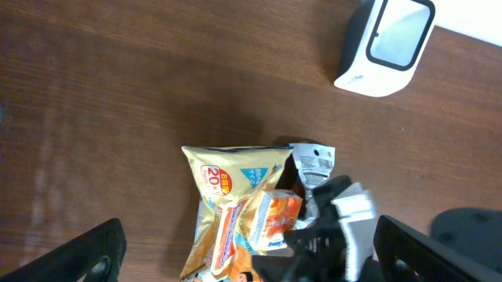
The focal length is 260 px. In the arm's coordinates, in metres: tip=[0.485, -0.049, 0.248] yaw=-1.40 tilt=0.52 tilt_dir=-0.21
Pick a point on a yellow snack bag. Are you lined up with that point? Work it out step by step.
Yellow snack bag: pixel (238, 171)
Going straight down, the gripper lands at: (215, 176)
Error right in the picture ~ 0.025 m
Error up in the picture ~ 0.005 m
Picture right, in the arm's axes = (cos(yaw), sin(yaw)) = (cos(-1.40), sin(-1.40)) = (0.170, -0.985)
Picture up, in the arm's axes = (-sin(yaw), cos(yaw)) = (0.985, 0.170)
Move = error right * picture right + error up * picture up = 0.025 * (0.170, -0.985) + 0.005 * (0.985, 0.170) = (0.009, -0.024) m
Target = tip + move = (0.485, -0.049) + (0.009, -0.024) = (0.494, -0.073) m
Distance to move = sqrt(0.009**2 + (-0.024)**2) = 0.026 m
Lined up (within 0.02 m)? 0.026 >= 0.02, so no
